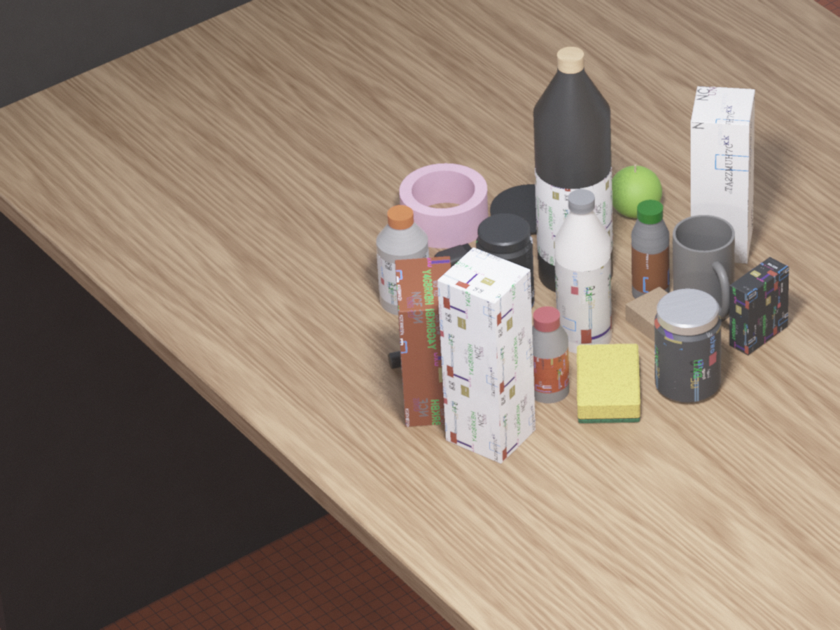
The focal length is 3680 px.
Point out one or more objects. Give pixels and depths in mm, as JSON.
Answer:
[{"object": "bottle", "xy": [570, 155], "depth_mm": 4166}]

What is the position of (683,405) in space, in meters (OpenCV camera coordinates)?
(0.295, 0.102, 4.129)

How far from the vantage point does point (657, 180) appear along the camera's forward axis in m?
4.38

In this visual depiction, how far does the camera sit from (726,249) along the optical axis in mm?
4182

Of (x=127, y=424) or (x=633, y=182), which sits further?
(x=127, y=424)

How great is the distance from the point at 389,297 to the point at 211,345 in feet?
0.70

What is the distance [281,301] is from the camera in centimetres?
430.9

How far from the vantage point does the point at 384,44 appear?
4.71m

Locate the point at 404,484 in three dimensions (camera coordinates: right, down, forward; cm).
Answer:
(-1.7, 18.6, 404.5)

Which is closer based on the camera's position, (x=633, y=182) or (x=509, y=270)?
(x=509, y=270)

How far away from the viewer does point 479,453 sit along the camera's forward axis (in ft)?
13.38

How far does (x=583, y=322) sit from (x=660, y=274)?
0.423ft

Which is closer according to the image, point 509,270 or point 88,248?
point 509,270

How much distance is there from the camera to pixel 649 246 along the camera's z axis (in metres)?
4.22

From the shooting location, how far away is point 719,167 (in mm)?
4244

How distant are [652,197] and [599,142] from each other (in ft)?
0.73

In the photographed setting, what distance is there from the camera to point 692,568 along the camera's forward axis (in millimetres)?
3919

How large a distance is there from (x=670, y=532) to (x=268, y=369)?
53.6cm
